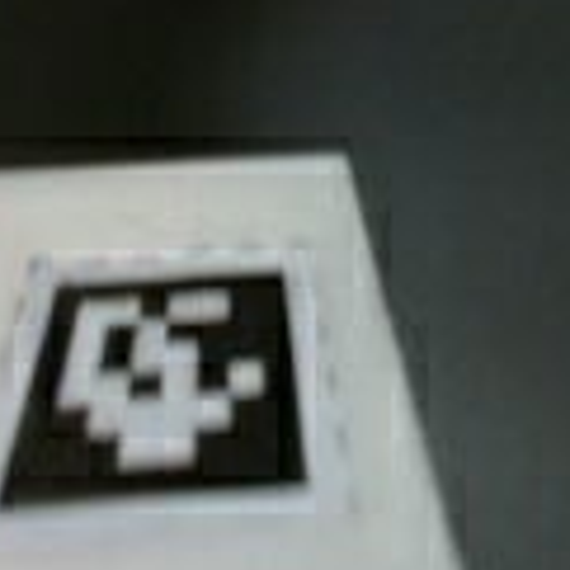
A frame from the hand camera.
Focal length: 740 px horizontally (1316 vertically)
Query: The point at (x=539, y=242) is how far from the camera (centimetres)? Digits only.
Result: 13.5
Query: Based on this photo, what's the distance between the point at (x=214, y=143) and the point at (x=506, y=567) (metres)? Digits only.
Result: 0.075
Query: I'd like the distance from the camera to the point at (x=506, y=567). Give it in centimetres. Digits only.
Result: 15.0
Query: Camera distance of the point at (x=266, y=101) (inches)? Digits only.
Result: 4.9
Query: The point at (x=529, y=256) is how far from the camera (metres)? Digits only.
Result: 0.136
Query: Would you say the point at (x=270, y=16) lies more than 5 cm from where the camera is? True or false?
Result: True.
